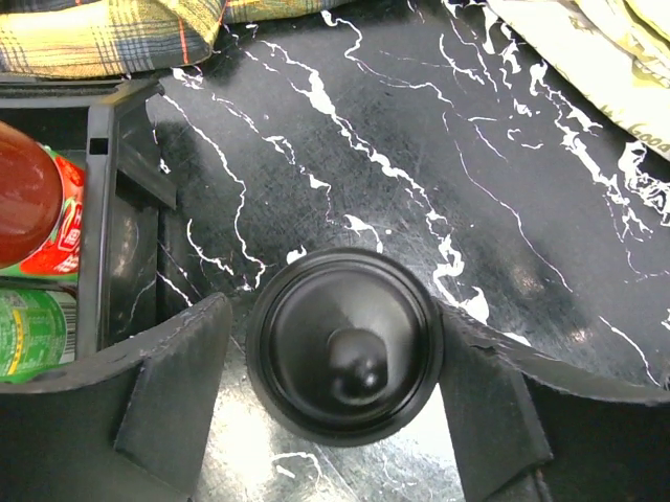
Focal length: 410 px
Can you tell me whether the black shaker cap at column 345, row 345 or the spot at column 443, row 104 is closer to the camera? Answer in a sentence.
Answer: The black shaker cap at column 345, row 345 is in front.
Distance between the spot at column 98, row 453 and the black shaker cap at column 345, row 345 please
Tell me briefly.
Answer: Approximately 6.2 centimetres.
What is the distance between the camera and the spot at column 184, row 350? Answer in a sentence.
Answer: The depth is 10.2 centimetres.
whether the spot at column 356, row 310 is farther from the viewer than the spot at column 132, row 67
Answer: No
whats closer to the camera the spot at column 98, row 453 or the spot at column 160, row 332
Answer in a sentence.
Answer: It looks like the spot at column 98, row 453 is nearer.
